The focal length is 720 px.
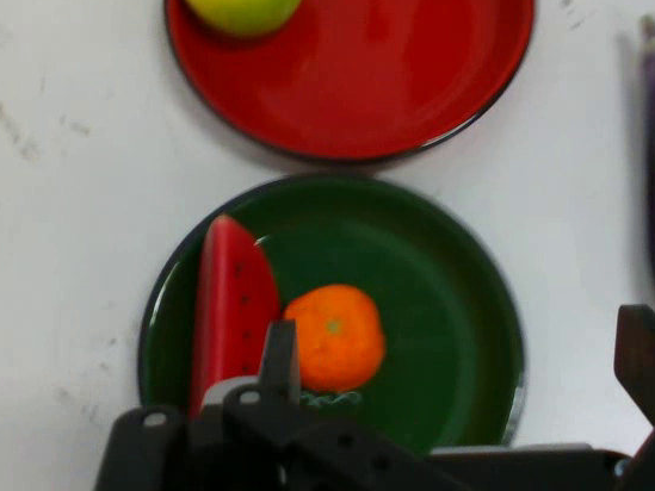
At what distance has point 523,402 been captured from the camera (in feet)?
1.318

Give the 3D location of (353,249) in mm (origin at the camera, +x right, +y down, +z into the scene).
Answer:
(16, 3, 438)

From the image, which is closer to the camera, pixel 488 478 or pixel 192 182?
pixel 488 478

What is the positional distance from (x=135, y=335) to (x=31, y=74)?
19.4cm

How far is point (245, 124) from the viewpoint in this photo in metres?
0.438

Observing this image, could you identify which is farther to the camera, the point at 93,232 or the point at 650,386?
the point at 93,232

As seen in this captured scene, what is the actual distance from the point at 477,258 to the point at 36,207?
274 millimetres

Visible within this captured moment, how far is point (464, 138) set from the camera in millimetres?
461

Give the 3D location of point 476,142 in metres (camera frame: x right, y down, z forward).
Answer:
(0.095, -0.066, 0.460)

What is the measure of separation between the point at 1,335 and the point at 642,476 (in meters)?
0.411

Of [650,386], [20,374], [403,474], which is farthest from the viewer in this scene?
[20,374]

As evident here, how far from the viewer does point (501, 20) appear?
1.546 ft

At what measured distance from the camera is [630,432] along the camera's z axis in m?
0.404

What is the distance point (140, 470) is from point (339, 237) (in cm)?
33.1

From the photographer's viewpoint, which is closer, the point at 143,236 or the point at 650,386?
the point at 650,386

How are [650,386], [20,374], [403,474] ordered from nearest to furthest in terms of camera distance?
[403,474]
[650,386]
[20,374]

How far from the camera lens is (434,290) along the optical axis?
428mm

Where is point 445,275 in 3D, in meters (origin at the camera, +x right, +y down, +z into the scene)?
(0.070, 0.018, 0.428)

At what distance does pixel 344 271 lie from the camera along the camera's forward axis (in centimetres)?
43.5

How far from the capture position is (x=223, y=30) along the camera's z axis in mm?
451

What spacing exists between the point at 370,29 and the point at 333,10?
0.029m

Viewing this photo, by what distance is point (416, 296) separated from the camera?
42.9 cm

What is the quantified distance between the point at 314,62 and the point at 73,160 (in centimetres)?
16.7
